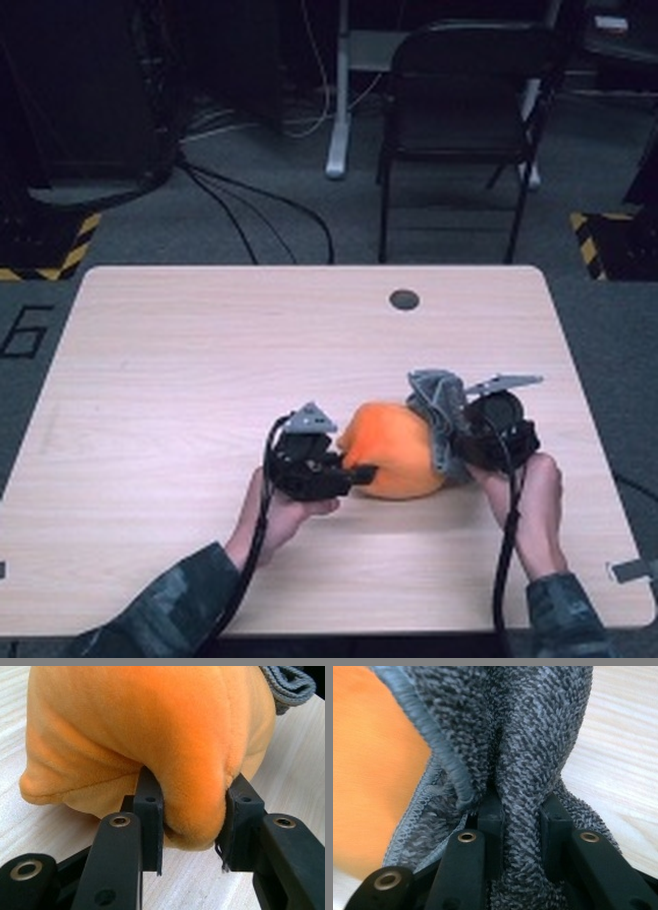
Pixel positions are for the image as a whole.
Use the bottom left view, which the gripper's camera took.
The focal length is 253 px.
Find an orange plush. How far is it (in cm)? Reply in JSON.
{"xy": [152, 718], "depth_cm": 7.3}
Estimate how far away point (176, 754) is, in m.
0.075
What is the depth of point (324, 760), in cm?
26.9
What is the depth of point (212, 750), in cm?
7.4
